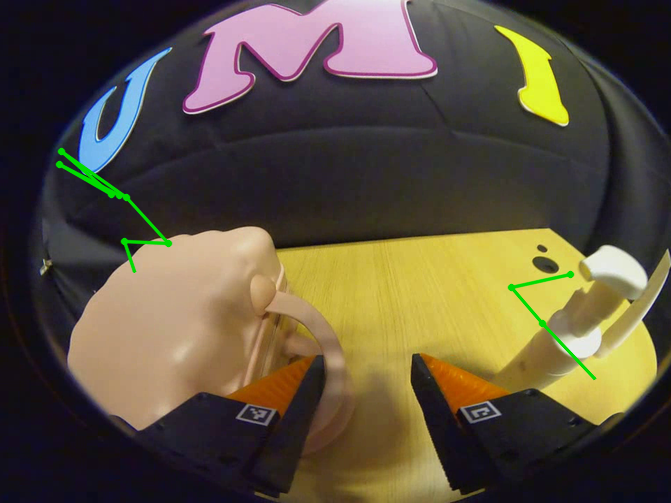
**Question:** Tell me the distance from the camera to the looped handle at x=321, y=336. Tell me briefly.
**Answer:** Estimated at 13.5 centimetres.

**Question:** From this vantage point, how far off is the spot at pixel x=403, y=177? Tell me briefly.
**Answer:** It's 31.0 centimetres away.

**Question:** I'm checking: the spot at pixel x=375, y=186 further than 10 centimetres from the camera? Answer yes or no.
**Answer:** yes

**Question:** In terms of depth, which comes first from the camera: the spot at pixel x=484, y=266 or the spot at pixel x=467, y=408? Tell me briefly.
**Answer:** Looks like the spot at pixel x=467, y=408.

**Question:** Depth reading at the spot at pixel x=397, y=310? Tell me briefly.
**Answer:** Somewhere near 27.1 centimetres.

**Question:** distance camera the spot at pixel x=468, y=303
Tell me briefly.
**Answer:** Its depth is about 25.1 centimetres.

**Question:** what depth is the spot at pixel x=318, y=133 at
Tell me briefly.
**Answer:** Estimated at 26.8 centimetres.

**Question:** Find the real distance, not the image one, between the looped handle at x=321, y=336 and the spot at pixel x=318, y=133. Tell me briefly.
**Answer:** That's roughly 28.0 centimetres.

